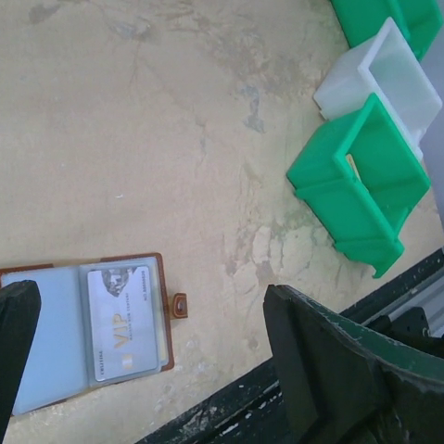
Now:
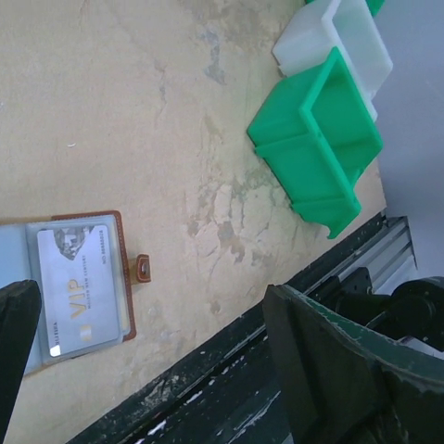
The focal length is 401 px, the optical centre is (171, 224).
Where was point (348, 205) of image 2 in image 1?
[390, 246]
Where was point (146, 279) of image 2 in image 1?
[183, 315]
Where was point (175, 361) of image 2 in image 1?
[212, 392]
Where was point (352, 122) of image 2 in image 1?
[396, 163]
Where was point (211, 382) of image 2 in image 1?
[248, 415]
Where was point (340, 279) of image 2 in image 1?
[391, 319]
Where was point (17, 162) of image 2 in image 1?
[73, 213]
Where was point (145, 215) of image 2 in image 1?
[185, 256]
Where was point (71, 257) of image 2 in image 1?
[116, 294]
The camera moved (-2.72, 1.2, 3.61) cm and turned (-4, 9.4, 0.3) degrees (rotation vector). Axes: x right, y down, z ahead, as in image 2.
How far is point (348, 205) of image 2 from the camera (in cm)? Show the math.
Same point in image 1: (390, 246)
Lens distortion: small
Corrected for the turn = (390, 246) rotated by (4, -9.4, -0.3) degrees = (311, 216)
Parallax in x = 311 - 348 = -37 px
Pixels from centre = 311 - 171 = 140 px
Depth = (focal length * move right - pixels from centre * move ahead) / parallax = (401 * (-2.72) - 140 * 3.61) / (-37) = (-1090.72 - 505.4) / (-37) = -1596.12 / (-37) = 43.1 cm
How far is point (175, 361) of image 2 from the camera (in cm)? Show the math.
Same point in image 1: (212, 392)
Lens distortion: small
Corrected for the turn = (212, 392) rotated by (4, -9.4, -0.3) degrees = (147, 359)
Parallax in x = 147 - 175 = -28 px
Pixels from centre = 147 - 171 = -24 px
Depth = (focal length * move right - pixels from centre * move ahead) / parallax = (401 * (-2.72) - (-24) * 3.61) / (-28) = (-1090.72 - (-86.64)) / (-28) = -1004.08 / (-28) = 35.9 cm
